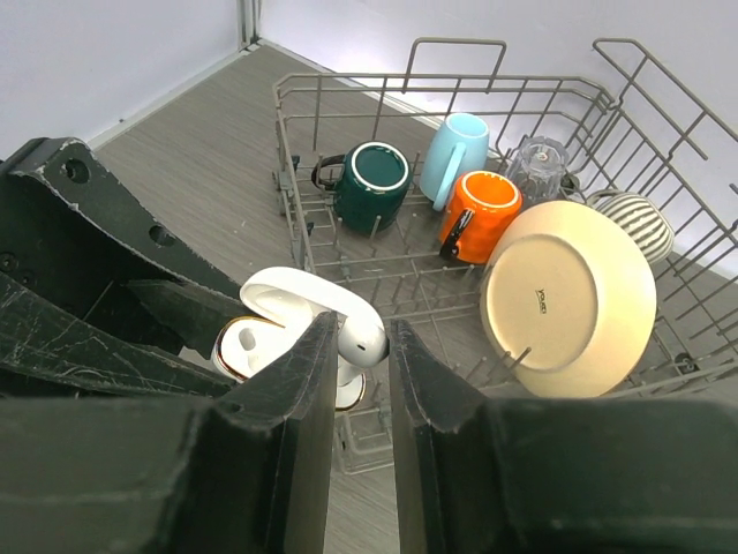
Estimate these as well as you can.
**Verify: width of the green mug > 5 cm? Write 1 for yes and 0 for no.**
1

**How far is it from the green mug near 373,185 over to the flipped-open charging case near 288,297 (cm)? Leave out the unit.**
38.2

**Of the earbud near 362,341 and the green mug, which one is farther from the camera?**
green mug

